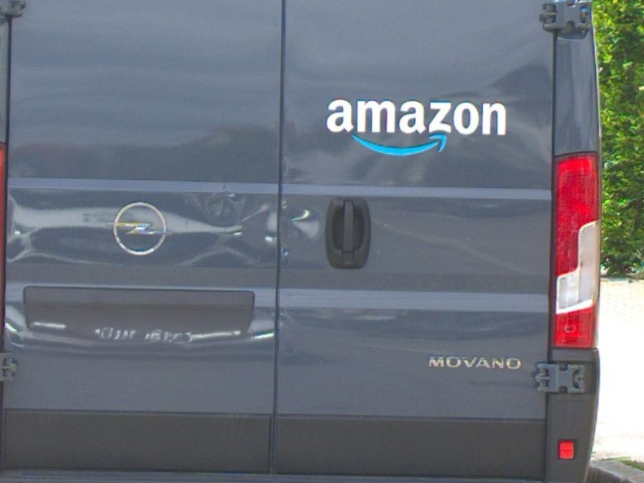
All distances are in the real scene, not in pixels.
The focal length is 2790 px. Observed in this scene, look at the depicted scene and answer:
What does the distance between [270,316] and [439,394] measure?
0.55m

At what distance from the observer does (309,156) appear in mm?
8273

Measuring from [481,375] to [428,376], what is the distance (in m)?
0.16

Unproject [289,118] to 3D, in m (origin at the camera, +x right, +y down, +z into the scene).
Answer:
(-0.10, -0.36, 8.23)

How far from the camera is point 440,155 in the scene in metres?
8.22

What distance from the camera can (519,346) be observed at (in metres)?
8.34

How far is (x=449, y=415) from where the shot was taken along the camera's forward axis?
830 centimetres

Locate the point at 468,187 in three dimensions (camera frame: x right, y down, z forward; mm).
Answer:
(433, -158, 8282)

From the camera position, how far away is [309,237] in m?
8.26

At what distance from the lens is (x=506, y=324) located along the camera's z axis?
8.31 metres

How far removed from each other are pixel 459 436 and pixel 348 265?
23.8 inches

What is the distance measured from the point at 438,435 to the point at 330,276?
0.57 meters

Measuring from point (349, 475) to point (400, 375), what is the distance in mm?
334

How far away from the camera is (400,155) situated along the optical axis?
27.1 ft

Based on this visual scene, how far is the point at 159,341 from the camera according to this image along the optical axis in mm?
8341

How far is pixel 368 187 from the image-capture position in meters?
8.28

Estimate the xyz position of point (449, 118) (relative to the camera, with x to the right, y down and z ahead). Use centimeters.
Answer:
(37, -36, 822)

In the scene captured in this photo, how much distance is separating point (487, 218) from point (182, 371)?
1.01 metres
